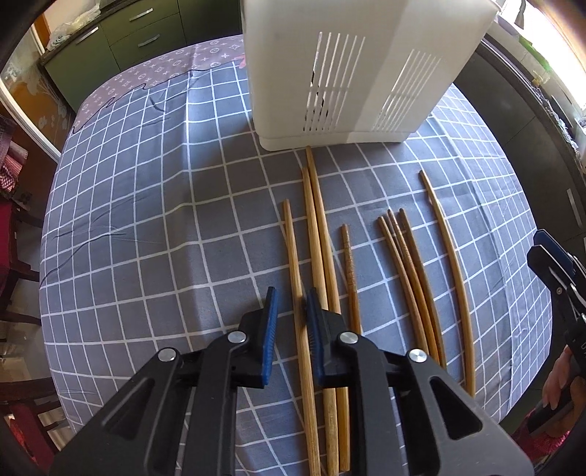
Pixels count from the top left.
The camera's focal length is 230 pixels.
### What's the distance to pixel (116, 366) from the camera position?
around 10.5 centimeters

### What's the distance from my viewpoint to pixel (403, 309)?
around 13.2 centimeters

### Depth reading at pixel (343, 99)?
around 11.4 centimeters

### Let me know the depth of pixel (439, 138).
around 18.0 centimeters

### Compare pixel (335, 255) with pixel (258, 87): which one is closer to the camera?
pixel (258, 87)

